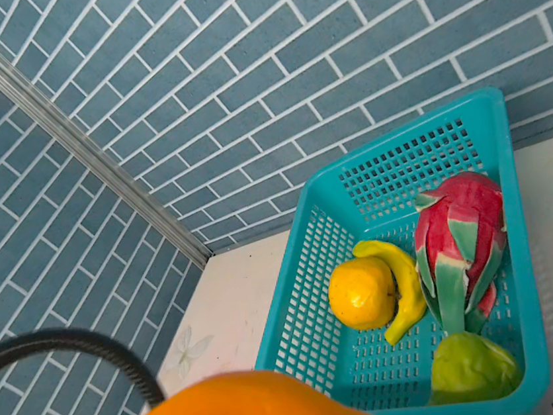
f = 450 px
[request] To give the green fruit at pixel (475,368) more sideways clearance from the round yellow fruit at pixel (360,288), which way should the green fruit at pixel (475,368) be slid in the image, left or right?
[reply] right
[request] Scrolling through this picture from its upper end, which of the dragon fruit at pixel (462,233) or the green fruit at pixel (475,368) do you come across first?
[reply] the dragon fruit
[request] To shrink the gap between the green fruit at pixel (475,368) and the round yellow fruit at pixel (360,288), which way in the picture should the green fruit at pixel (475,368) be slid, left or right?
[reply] left
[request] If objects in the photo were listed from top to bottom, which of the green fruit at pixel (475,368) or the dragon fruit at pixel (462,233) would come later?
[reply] the green fruit
